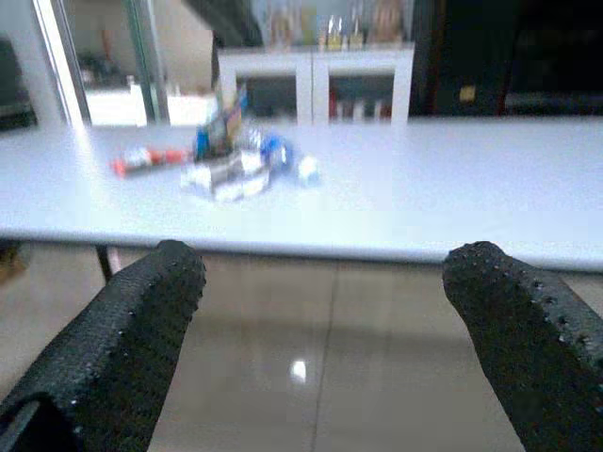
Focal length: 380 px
Q: Distance to pixel (171, 249) exceeds distance to pixel (560, 339) by how much? No need to be exact. Spell it out.
A: thirty millimetres
Q: From this vantage point, how far off is pixel (233, 169)? No need to be exact. Spell it out.
A: five hundred seventeen millimetres
Q: Pixel (536, 363) vs pixel (228, 201): is the first one farther from the camera?
A: no
Q: What's the distance between pixel (233, 169) and pixel (499, 265)? No need to be exact. Spell it out.
A: four hundred sixty-four millimetres
Q: How far is pixel (132, 355) from where the picture was taken? No need to be exact. Spell it out.
A: sixty-five millimetres
Q: Straight-line distance, pixel (171, 249) to pixel (228, 201)? No need to be exact. Spell it out.
A: three hundred seventy-seven millimetres
